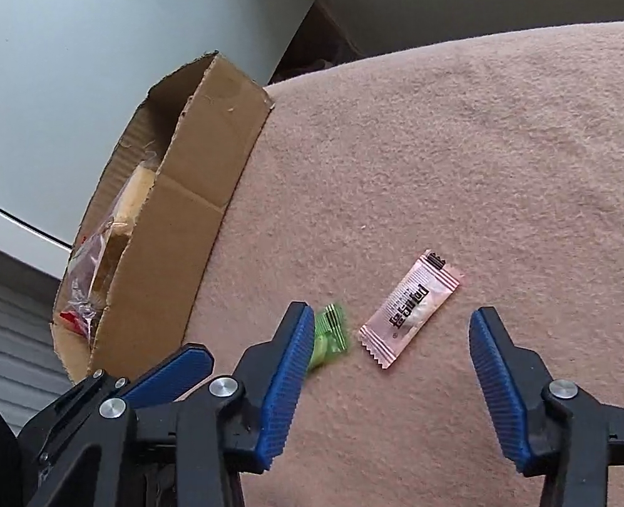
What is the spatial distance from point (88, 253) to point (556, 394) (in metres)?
0.305

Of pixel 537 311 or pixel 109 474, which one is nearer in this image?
pixel 109 474

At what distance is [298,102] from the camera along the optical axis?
0.267 meters

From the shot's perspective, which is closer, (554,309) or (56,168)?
(554,309)

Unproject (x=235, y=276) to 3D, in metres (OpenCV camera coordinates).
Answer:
(-0.049, 0.015, 0.242)

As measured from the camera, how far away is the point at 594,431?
55 millimetres

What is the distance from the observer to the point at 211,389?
0.278ft

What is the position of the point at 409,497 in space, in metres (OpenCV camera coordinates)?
(0.033, 0.098, 0.127)

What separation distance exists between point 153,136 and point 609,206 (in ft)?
1.319

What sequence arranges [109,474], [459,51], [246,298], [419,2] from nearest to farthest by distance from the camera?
[109,474]
[459,51]
[246,298]
[419,2]

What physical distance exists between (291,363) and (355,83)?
0.641 ft

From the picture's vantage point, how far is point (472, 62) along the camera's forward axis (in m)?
0.175

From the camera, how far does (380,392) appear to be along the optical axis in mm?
152

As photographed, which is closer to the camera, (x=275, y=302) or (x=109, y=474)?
(x=109, y=474)

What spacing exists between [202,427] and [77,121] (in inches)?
18.61

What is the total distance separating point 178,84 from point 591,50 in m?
0.333

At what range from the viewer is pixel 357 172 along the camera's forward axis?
20.3cm

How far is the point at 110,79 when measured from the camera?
42.3 centimetres

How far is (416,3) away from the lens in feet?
1.951

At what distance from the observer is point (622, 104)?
0.115m

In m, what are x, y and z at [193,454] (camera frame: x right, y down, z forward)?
(-0.024, 0.039, 0.065)

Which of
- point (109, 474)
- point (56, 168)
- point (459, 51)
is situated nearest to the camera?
point (109, 474)

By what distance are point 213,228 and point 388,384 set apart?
0.548ft
